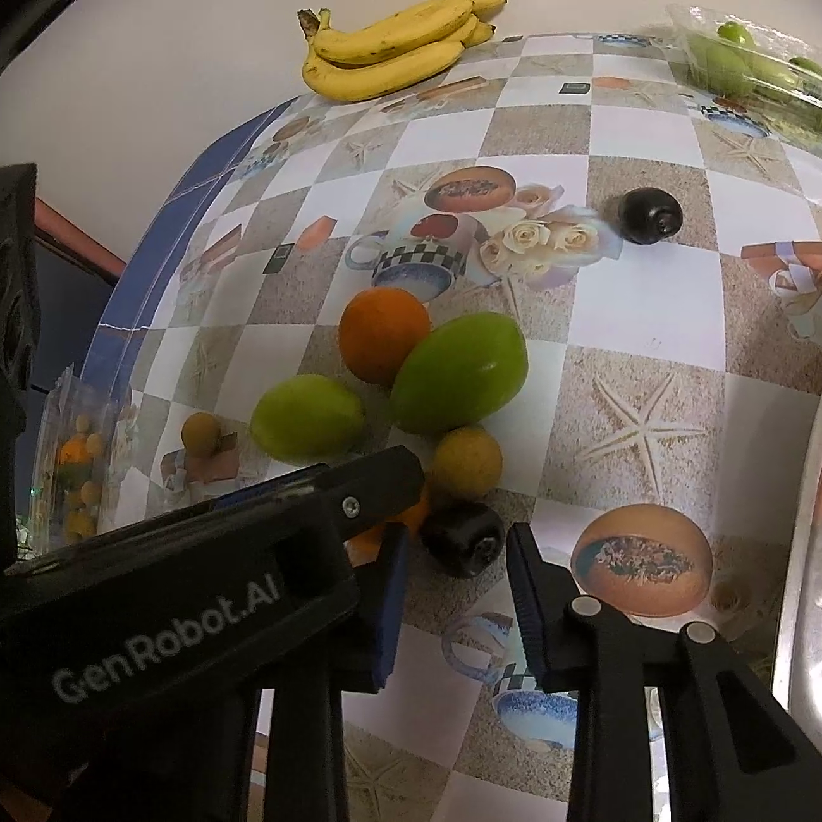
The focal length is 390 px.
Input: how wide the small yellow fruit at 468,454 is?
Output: 2.3cm
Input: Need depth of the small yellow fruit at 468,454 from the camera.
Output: 12.9cm
